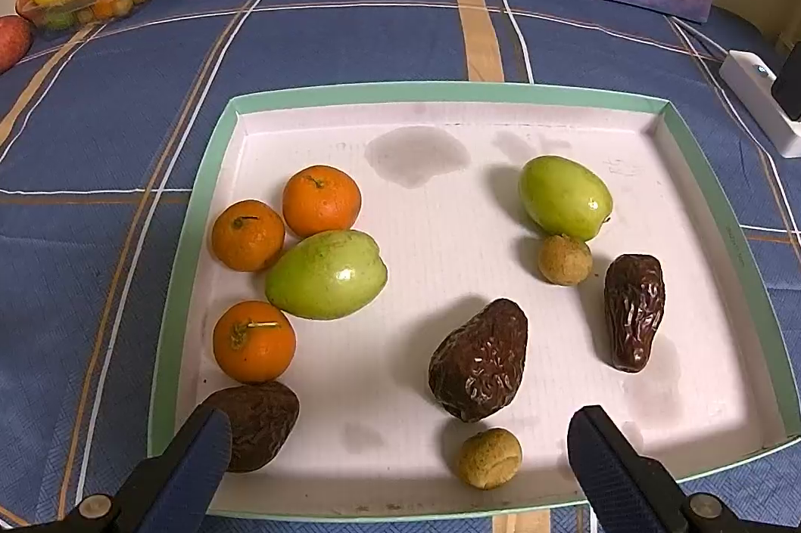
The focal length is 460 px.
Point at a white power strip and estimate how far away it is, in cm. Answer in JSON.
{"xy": [745, 69], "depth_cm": 30.2}
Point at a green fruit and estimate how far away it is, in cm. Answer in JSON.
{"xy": [328, 274], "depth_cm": 18.7}
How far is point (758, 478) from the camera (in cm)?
16.8
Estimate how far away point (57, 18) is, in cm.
38.2
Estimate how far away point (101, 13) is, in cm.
39.1
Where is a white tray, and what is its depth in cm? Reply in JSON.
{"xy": [434, 155], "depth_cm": 26.5}
